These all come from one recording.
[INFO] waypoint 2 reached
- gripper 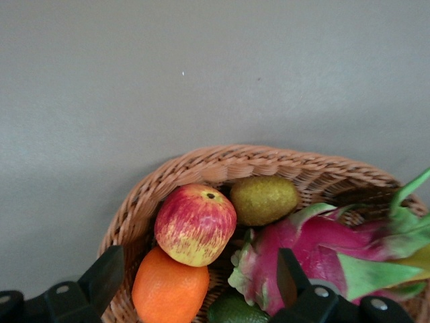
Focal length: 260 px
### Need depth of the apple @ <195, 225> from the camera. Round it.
8 in

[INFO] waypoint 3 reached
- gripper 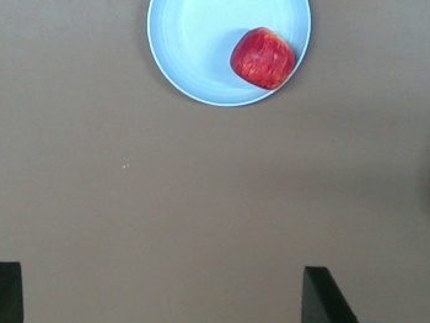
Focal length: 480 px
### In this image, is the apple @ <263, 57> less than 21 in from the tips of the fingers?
Yep

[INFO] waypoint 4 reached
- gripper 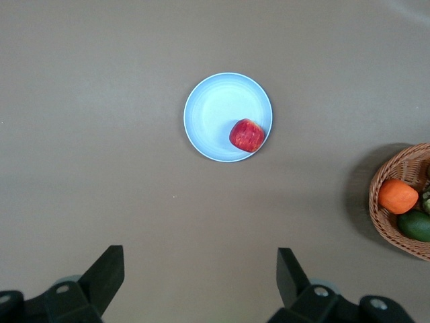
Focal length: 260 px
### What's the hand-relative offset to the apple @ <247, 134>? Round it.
Right 3 in, up 4 in and forward 16 in

